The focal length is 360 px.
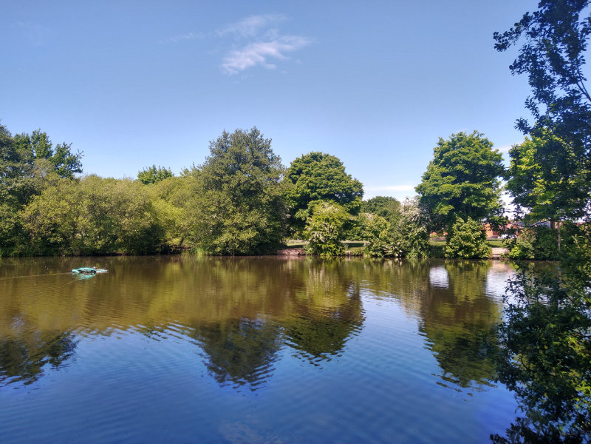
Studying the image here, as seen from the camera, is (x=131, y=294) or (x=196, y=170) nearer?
(x=131, y=294)

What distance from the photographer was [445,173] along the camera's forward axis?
4625cm

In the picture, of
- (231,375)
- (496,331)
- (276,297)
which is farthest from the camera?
(276,297)

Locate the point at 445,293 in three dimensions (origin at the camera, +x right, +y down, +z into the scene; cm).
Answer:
(921, 437, 2181)

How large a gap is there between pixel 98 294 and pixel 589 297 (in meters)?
21.7

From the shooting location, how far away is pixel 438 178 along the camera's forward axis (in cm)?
4562

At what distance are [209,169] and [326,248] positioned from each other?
1878 centimetres

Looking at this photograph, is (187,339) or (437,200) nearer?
(187,339)

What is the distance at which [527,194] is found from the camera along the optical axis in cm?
814

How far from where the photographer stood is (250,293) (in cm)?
2173

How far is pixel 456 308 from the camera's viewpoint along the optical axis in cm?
1769

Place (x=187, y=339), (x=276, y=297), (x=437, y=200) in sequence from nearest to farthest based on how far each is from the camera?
(x=187, y=339)
(x=276, y=297)
(x=437, y=200)

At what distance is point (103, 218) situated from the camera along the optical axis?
43.9m

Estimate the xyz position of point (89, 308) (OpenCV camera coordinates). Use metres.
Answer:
(-9.97, 4.16, 17.19)

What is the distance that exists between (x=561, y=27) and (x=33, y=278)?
3164cm

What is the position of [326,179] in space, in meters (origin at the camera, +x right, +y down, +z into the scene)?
(4.71, -6.52, 54.66)

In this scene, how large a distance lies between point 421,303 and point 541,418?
1190 centimetres

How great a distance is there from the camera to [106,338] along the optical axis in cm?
1282

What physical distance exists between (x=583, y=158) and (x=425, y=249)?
41.3 meters

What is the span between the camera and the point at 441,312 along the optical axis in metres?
17.1

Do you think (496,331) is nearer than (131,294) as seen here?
Yes

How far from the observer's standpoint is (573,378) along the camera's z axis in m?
6.51

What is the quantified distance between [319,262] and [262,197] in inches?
456
